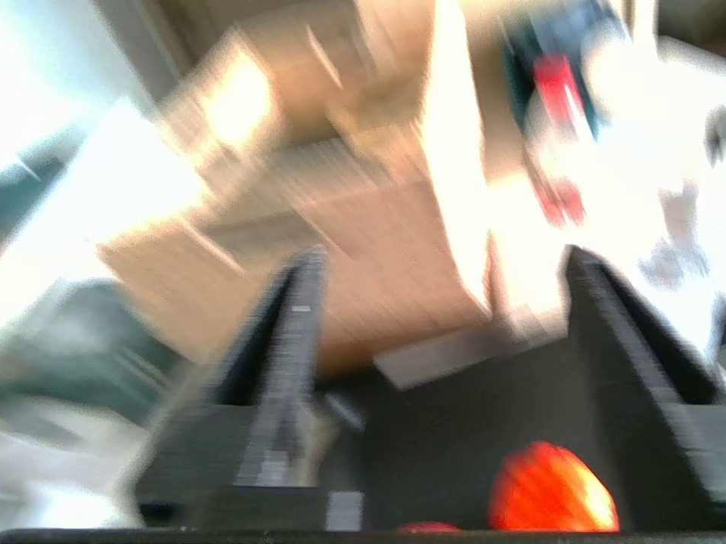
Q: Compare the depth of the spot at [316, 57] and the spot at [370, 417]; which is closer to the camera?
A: The spot at [370, 417].
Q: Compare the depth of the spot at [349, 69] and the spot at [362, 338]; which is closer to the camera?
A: The spot at [362, 338].
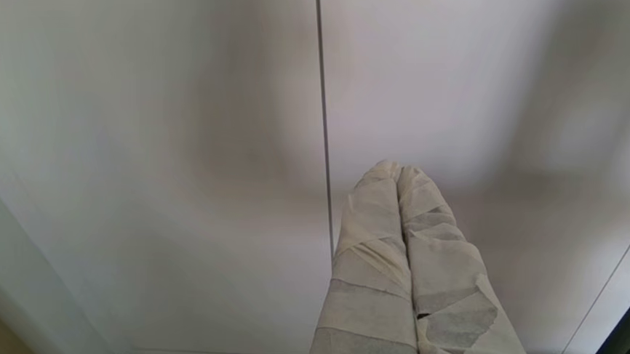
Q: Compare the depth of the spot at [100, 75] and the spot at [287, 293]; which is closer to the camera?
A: The spot at [100, 75].
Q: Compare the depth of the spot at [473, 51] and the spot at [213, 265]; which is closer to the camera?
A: The spot at [473, 51].
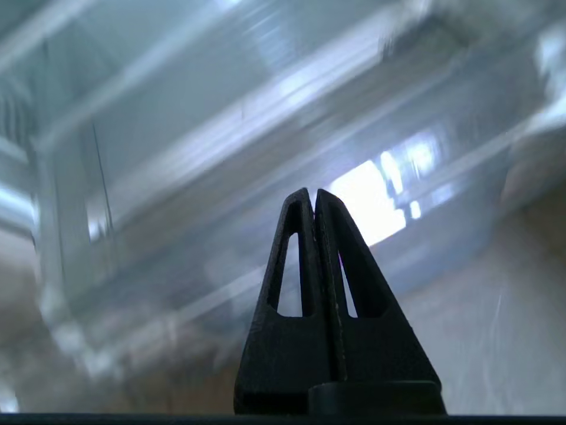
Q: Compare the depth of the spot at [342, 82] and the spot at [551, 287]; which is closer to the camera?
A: The spot at [342, 82].
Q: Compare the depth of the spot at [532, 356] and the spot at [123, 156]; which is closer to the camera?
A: The spot at [123, 156].
